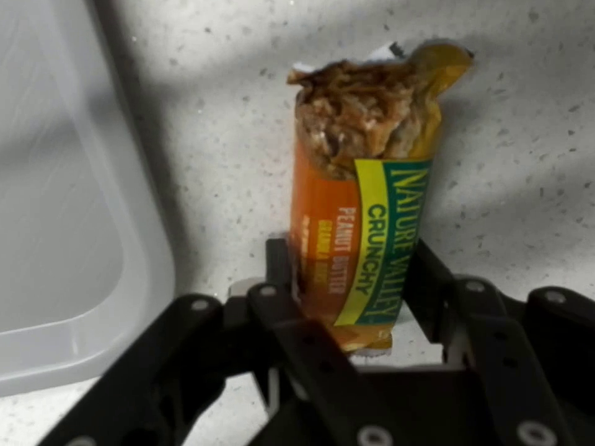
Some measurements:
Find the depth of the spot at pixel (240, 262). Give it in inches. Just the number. 7
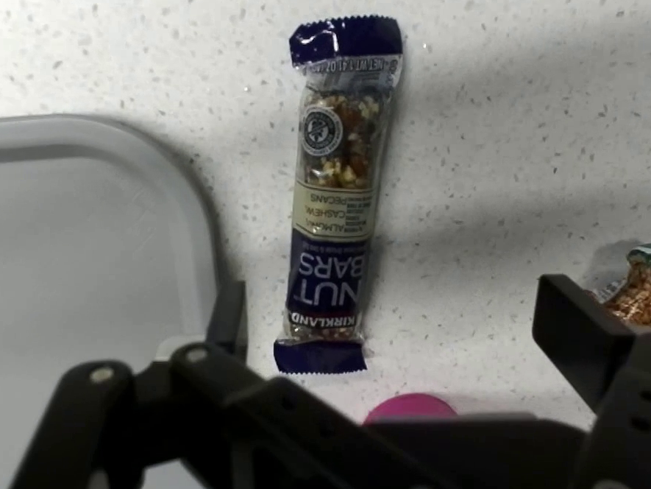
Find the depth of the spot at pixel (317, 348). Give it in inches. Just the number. 10
